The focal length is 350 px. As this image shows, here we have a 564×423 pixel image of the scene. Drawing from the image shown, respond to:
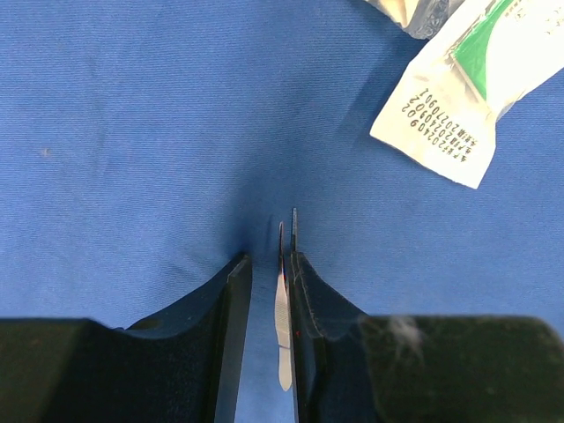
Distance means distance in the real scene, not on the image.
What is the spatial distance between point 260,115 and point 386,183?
56 millimetres

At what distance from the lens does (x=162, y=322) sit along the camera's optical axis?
0.073 metres

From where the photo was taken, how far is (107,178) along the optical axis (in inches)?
5.36

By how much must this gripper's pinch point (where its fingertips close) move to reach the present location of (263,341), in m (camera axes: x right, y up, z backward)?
(-0.004, -0.042, -0.018)

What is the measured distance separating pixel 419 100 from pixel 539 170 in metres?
0.067

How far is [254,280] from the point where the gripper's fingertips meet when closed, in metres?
0.013

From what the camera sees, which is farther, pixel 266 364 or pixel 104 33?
pixel 266 364

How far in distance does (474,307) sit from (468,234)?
1.56 inches

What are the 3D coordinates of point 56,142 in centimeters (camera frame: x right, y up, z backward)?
(-8.8, 2.8, -13.1)

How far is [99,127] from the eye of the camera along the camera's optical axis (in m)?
0.129

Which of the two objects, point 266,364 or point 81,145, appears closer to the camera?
point 81,145

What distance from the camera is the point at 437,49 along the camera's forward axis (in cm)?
10.1

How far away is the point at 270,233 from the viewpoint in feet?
0.479

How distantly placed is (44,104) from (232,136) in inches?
2.75

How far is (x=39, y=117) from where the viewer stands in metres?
0.128

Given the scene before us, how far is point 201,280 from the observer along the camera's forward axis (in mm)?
154

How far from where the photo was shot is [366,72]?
121 millimetres

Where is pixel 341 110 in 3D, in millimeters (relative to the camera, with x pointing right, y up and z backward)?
(21, 39, -127)

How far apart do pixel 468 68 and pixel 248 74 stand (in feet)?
0.236

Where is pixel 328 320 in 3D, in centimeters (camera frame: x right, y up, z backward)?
(0.9, -2.3, -7.5)

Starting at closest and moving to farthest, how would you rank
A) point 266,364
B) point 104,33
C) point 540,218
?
point 104,33, point 540,218, point 266,364

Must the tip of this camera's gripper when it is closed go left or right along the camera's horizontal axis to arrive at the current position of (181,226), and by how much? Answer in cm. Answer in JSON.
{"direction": "left", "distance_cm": 3.6}

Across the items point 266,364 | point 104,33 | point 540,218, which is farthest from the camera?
point 266,364

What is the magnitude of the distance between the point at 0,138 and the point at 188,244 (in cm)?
8.1

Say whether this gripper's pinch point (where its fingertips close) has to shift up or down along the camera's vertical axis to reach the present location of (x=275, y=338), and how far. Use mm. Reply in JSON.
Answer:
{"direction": "down", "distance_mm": 41}

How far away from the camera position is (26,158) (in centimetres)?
13.3
